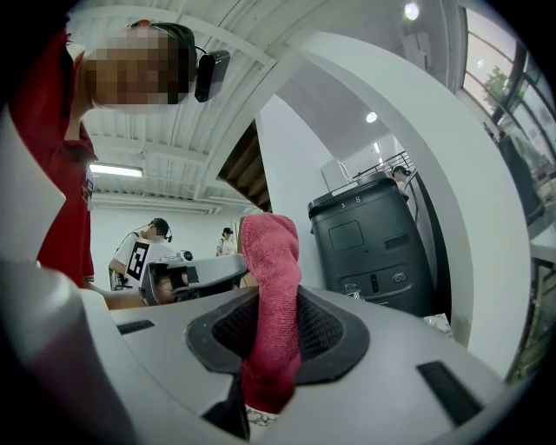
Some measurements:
Tell me the distance from the viewpoint to the red cloth near column 271, row 260. [centimetres] Digits only. 10
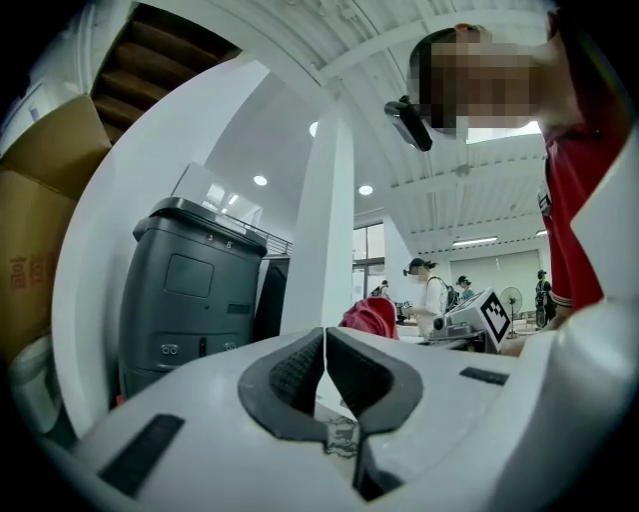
Tell me the distance from the viewpoint to the surface at column 453, row 202. [centimetres] Digits only. 232
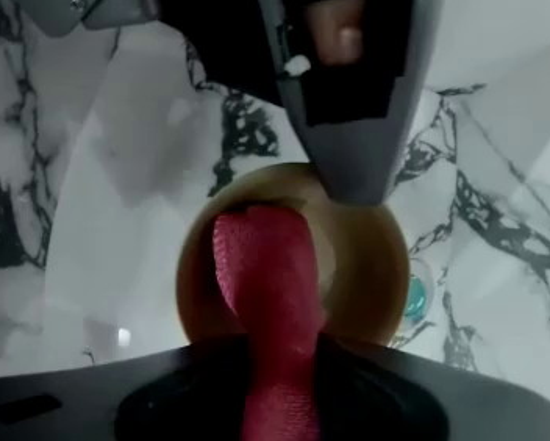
Tell me the distance from the viewpoint to the surface at column 394, row 316. [centimetres] Digits only. 12
